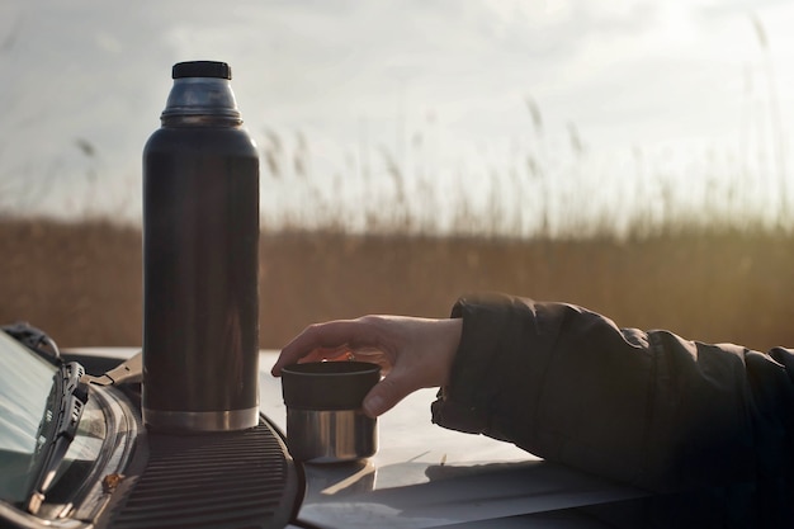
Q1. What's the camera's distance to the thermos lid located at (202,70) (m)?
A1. 1.186 m

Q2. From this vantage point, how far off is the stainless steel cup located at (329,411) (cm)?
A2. 111.3 cm

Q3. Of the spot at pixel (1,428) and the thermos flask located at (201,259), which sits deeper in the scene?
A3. the thermos flask located at (201,259)

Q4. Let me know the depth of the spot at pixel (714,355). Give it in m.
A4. 1.189 m

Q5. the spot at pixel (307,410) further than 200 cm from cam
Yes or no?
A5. no

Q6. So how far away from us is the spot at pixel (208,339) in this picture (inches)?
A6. 45.7 in

